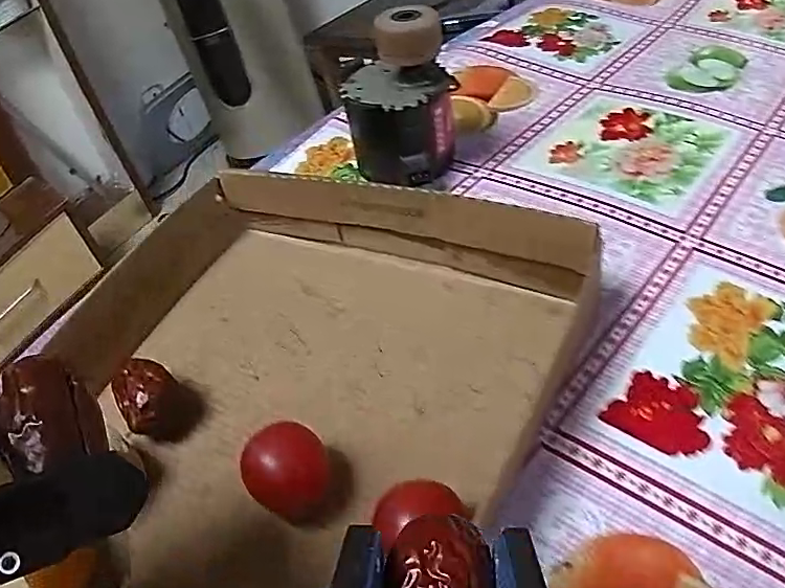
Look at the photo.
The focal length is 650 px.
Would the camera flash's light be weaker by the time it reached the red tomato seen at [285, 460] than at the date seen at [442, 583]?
yes
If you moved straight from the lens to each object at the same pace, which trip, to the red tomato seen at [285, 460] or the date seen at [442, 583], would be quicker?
the date
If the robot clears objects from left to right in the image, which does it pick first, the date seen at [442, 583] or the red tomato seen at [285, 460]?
the red tomato
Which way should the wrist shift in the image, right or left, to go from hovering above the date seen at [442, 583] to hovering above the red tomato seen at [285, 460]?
left
